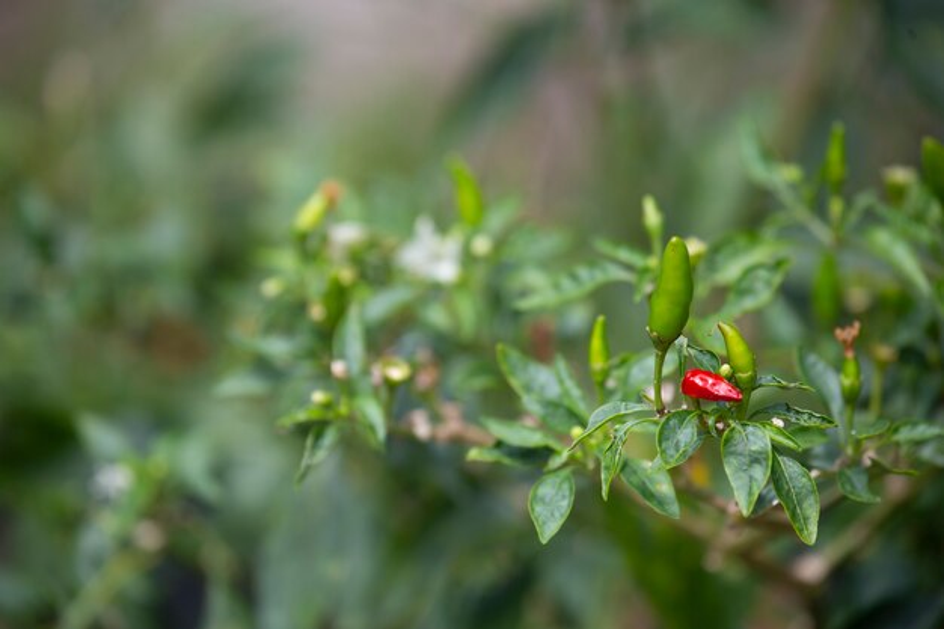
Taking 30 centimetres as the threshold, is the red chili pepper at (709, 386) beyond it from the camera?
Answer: Yes.
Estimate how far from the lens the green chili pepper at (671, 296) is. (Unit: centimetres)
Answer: Approx. 41.7 centimetres.
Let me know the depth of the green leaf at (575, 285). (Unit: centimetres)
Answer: Approx. 49.1 centimetres.
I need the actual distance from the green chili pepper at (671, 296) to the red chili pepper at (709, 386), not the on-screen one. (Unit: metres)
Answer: Approx. 0.024 metres.
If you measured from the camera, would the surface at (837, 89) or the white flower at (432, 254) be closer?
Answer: The white flower at (432, 254).
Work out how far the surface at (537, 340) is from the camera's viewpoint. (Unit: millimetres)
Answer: Approx. 581 millimetres.
